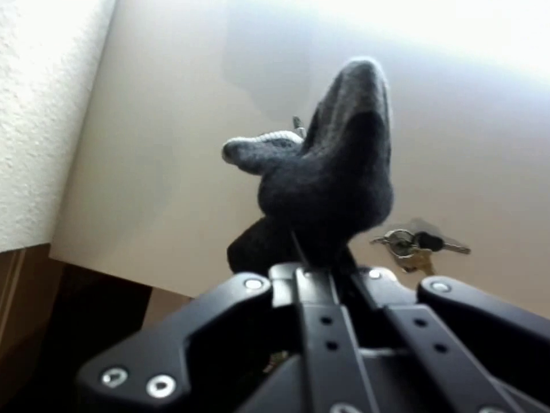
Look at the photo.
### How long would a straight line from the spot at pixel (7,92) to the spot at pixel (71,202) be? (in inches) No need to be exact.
Around 6 in, point to point.

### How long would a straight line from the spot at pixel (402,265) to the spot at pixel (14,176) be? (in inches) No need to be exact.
Around 13 in, point to point.

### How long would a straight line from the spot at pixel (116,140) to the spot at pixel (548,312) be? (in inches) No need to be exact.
Around 18 in, point to point.

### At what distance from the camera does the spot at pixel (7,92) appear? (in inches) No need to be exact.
Roughly 10 in.

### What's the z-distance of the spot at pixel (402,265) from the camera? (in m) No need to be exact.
It's about 0.41 m away.

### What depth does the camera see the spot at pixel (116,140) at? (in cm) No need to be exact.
Depth: 38 cm.

